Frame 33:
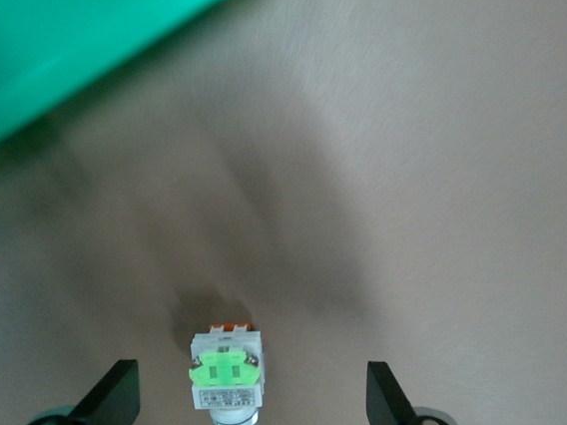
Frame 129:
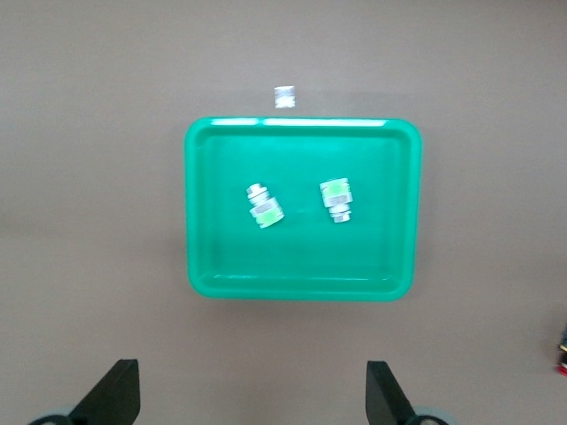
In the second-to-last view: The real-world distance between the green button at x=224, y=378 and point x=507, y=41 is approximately two hundred twelve millimetres.
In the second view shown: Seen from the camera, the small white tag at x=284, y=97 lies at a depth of five hundred sixty-one millimetres.
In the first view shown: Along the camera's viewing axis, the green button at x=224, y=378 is one hundred ninety-three millimetres out.
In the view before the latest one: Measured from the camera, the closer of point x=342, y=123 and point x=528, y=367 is point x=342, y=123.
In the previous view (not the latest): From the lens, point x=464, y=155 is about one hundred ninety-seven millimetres away.
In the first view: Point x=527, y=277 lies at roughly two hundred seventeen millimetres from the camera.
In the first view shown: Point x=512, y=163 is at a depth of one hundred ninety-nine millimetres.
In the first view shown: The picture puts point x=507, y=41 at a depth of one hundred eighty-two millimetres.
